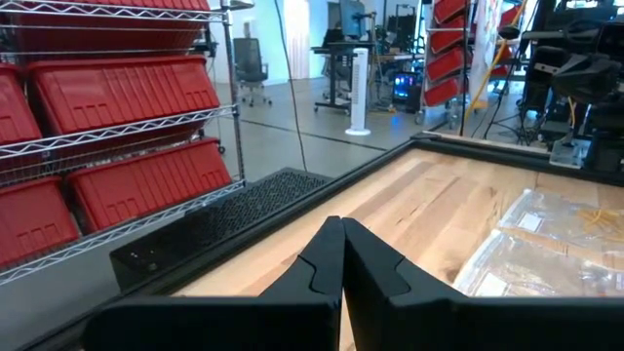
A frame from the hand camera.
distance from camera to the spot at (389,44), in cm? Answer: 417.8cm.
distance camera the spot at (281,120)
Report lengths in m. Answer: 3.887m.
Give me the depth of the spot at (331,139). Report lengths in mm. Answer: 3127mm.
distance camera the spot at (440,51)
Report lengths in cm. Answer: 341.0cm.
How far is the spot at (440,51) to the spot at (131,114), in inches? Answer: 130.2in.
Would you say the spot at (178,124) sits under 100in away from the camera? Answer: Yes.
